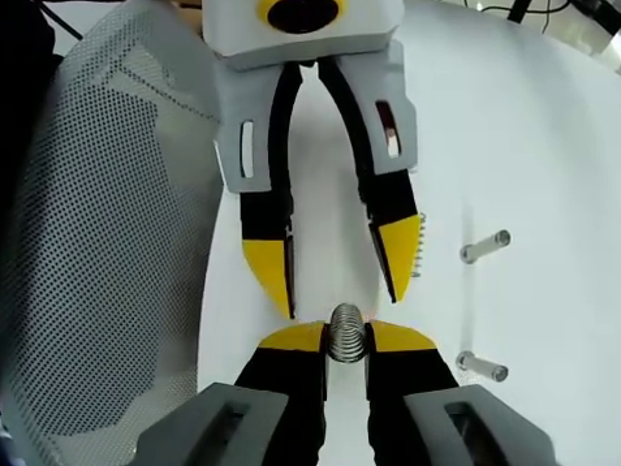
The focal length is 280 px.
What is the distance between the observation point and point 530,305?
0.183 m

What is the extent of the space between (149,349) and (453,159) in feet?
1.056

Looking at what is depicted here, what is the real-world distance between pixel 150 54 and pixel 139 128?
6.4cm

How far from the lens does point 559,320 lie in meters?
0.173

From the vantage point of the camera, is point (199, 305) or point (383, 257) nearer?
point (383, 257)

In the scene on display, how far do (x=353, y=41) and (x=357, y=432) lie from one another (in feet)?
0.820

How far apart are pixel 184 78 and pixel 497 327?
352 mm

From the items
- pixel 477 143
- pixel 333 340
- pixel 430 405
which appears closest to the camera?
pixel 430 405

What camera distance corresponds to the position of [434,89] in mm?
250

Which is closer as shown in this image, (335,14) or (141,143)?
(335,14)

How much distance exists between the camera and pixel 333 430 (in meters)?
0.177

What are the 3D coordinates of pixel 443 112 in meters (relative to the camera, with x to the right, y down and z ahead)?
(0.137, -0.123, 0.241)

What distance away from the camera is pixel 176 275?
22.5cm

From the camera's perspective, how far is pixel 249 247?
0.435ft

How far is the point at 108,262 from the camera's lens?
166mm

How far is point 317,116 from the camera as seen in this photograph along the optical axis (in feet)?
0.824

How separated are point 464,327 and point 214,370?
8.03 inches

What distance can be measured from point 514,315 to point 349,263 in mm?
156

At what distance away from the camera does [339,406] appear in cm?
18.2

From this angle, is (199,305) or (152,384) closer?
(152,384)

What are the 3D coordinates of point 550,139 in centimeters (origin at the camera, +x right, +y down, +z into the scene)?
(28.6, -10.3, 22.2)

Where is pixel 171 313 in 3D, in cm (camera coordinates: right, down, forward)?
(-12.4, 7.3, 21.5)

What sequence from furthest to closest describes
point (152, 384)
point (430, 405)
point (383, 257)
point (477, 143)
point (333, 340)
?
1. point (477, 143)
2. point (152, 384)
3. point (383, 257)
4. point (333, 340)
5. point (430, 405)
